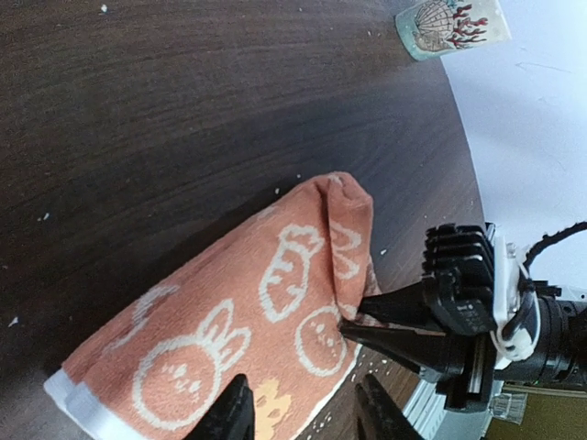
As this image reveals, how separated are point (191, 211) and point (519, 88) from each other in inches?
22.93

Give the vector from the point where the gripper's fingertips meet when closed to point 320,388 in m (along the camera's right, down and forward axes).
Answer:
(0.012, 0.053, 0.093)

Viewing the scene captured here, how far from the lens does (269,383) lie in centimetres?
16.0

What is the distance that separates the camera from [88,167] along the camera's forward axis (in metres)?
0.115

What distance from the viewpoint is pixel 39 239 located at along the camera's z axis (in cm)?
9.8

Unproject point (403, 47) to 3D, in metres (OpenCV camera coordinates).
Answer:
(0.133, -0.237, 0.340)

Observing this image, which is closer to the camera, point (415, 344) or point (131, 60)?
point (131, 60)

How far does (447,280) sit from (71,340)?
0.155m

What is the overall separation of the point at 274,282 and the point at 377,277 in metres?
0.124

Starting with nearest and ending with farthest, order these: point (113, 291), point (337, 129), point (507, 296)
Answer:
point (507, 296) → point (113, 291) → point (337, 129)

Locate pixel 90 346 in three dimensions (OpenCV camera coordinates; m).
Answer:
(-0.087, 0.049, 0.101)

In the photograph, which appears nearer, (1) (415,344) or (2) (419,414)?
(1) (415,344)

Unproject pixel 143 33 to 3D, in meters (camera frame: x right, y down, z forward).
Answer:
(-0.086, -0.106, 0.130)

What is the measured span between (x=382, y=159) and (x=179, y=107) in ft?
0.627

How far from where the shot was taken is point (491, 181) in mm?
535

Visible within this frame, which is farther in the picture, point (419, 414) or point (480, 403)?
point (419, 414)

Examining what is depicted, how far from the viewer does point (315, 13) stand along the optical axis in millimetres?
226

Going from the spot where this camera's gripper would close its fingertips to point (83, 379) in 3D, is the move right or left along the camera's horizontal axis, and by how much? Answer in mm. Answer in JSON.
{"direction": "left", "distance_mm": 87}

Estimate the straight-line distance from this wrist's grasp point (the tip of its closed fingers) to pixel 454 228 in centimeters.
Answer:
8.0

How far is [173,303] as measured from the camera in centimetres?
12.5

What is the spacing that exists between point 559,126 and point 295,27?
51.4 centimetres

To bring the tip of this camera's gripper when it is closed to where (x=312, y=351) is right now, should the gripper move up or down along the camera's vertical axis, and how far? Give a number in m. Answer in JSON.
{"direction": "down", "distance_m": 0.024}

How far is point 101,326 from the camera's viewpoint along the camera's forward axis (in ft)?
0.375

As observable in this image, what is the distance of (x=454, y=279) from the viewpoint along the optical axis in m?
0.099

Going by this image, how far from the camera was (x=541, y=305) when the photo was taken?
0.149 meters

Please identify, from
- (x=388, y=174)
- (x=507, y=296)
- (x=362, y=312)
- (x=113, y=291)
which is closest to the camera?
(x=507, y=296)

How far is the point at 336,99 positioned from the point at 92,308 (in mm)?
223
